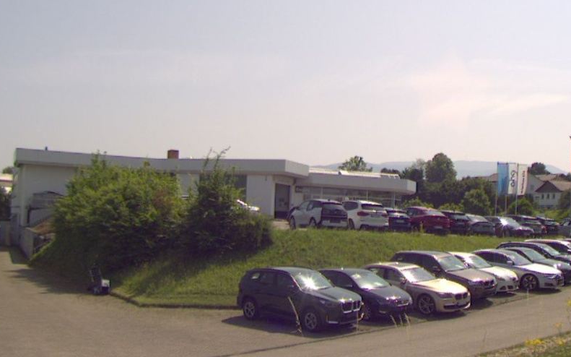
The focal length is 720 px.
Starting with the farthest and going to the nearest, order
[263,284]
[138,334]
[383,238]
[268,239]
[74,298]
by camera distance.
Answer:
[383,238] → [268,239] → [74,298] → [263,284] → [138,334]

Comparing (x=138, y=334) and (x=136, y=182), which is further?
(x=136, y=182)

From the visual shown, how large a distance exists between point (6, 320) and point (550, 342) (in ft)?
52.3

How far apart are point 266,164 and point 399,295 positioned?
42.0 meters

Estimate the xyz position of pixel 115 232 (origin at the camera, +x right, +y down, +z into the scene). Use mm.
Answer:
(-7482, 2297, 31828)

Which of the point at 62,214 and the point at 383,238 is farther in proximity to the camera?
the point at 62,214

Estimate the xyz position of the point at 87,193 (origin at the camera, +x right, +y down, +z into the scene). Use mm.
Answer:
(-9961, 722, 36744)

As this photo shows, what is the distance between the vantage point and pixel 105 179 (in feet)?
134

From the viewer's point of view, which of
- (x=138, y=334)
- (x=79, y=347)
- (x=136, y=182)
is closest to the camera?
(x=79, y=347)

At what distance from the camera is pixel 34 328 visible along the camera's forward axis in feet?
68.5

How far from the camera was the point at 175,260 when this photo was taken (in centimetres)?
3009

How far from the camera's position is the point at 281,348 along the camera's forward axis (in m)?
18.5

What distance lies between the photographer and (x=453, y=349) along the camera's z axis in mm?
17433

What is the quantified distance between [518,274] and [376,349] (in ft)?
41.6

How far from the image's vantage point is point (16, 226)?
230 feet

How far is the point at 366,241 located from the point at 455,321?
10.00 m

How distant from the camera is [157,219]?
31.7m

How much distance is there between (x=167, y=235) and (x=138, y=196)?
3380mm

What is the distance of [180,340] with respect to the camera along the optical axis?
19272 millimetres

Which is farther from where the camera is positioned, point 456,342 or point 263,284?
point 263,284

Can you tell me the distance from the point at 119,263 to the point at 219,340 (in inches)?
545

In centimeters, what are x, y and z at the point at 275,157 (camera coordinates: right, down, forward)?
(-83, -172, 6366)

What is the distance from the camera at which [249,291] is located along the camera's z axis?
75.1 ft
